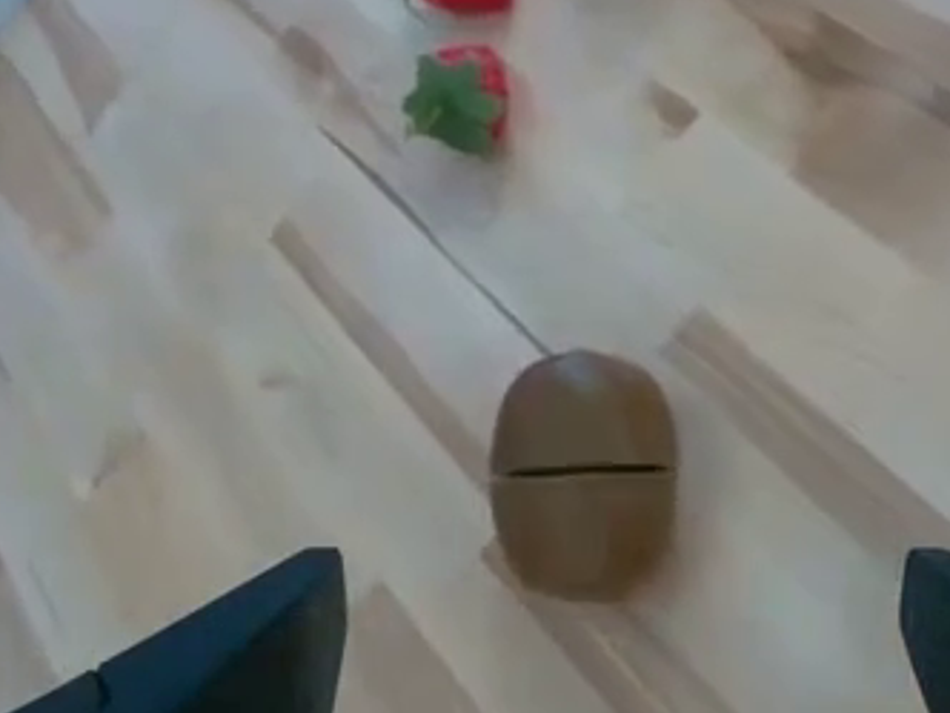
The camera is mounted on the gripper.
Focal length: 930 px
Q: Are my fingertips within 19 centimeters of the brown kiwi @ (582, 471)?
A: Yes.
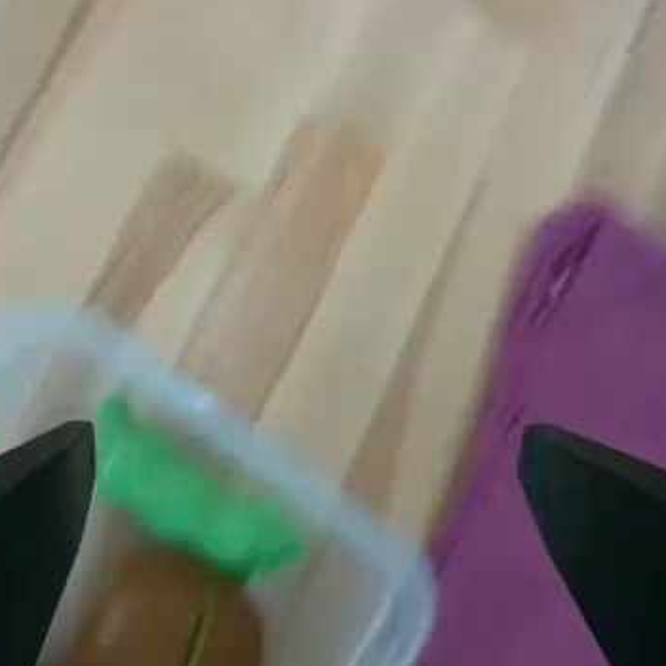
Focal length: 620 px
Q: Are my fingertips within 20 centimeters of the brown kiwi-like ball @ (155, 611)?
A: Yes.
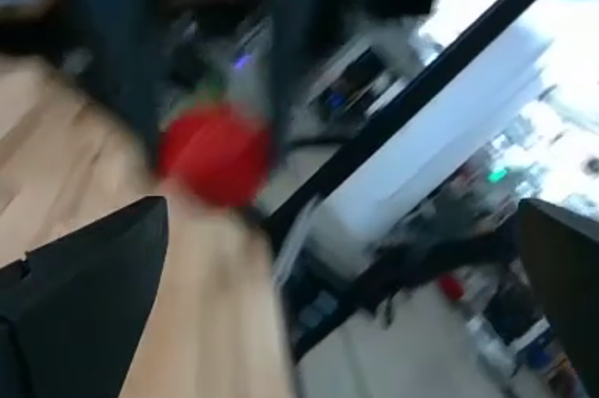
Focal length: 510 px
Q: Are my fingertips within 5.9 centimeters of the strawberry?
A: Yes.
